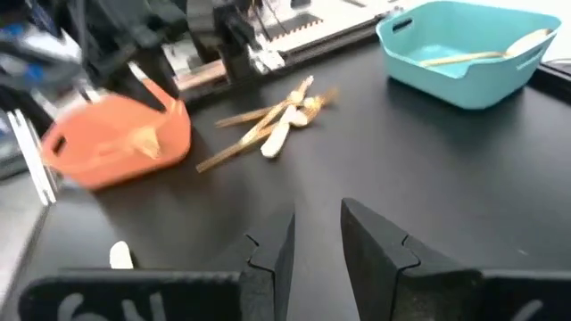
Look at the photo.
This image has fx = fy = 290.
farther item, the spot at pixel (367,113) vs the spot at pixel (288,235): the spot at pixel (367,113)
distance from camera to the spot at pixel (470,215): 286 mm
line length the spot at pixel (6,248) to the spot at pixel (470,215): 586 mm
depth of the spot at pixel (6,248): 397 mm
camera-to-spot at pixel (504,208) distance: 284 mm
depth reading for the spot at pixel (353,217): 88 mm
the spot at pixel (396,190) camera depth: 327 mm
